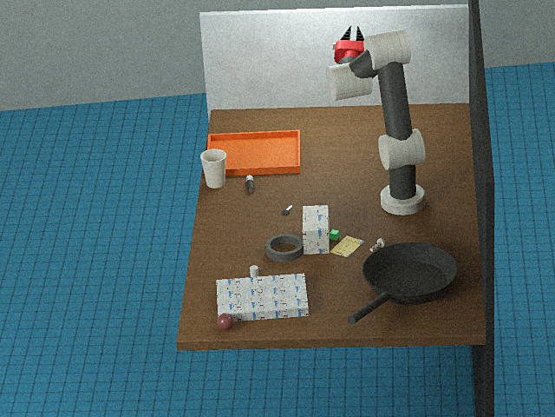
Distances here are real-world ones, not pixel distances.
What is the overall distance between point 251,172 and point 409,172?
19.37 inches

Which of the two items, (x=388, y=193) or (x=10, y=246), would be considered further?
(x=10, y=246)

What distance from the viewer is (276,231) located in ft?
17.274

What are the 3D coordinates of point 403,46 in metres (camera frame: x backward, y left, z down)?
(-5.167, -0.327, -0.419)

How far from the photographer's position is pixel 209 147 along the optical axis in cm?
561.5

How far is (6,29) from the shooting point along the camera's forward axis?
24.313ft

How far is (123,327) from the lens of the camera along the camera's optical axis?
6337mm

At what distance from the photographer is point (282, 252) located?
5.135 meters

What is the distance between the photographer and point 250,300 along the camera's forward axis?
16.274 feet

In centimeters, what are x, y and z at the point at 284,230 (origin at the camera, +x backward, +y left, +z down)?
(-526.6, -1.9, 5.8)

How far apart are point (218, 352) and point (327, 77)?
126.6 centimetres

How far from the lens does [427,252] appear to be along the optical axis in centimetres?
508.9

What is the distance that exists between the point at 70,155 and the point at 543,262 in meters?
1.830

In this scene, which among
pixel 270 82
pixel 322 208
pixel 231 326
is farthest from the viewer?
pixel 270 82

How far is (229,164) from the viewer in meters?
5.565

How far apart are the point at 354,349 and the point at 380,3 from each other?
178.6cm

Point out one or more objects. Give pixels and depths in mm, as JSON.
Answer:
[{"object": "box", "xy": [316, 229], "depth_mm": 5128}, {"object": "card", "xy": [347, 246], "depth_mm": 5184}]

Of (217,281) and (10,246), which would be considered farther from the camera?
(10,246)
